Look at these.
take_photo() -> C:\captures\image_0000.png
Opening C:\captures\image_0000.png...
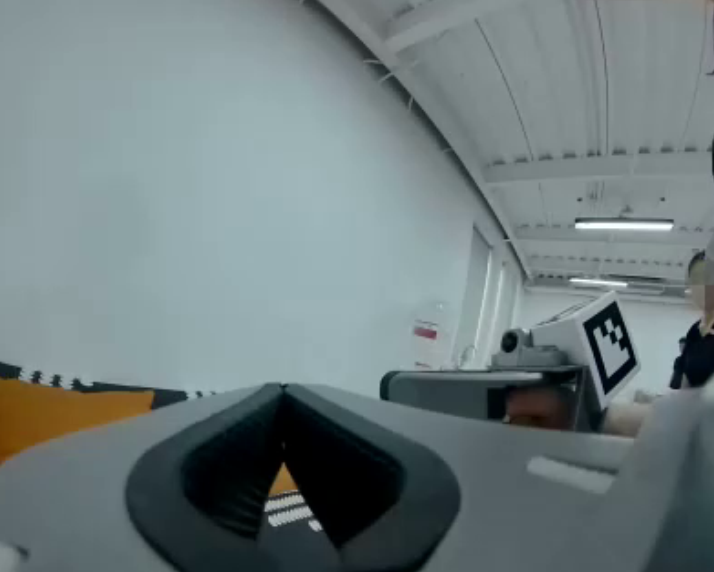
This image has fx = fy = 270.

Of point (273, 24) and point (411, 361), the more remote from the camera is point (411, 361).
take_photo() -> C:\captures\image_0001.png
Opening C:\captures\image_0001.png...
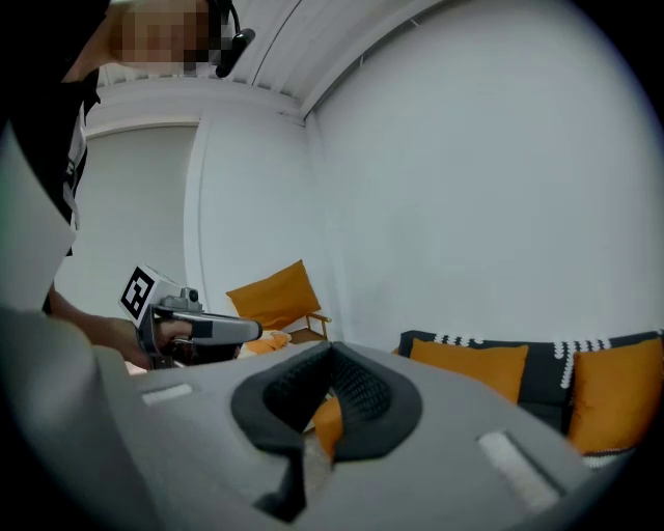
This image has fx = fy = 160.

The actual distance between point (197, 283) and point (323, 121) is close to 183.4 cm.
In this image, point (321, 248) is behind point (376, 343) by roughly 28.0 cm.
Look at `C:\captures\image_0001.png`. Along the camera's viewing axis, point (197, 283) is 78.9 cm out.
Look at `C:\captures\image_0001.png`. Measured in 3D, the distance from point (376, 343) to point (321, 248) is 89.5 cm.
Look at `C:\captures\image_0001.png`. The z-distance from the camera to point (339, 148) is 117.4 cm.
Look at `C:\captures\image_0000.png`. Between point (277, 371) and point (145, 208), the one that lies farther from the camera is point (277, 371).
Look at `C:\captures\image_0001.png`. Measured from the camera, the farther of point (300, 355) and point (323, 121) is point (323, 121).
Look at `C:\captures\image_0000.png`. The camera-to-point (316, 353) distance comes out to 147.5 cm.
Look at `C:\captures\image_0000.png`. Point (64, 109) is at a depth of 45.2 cm.
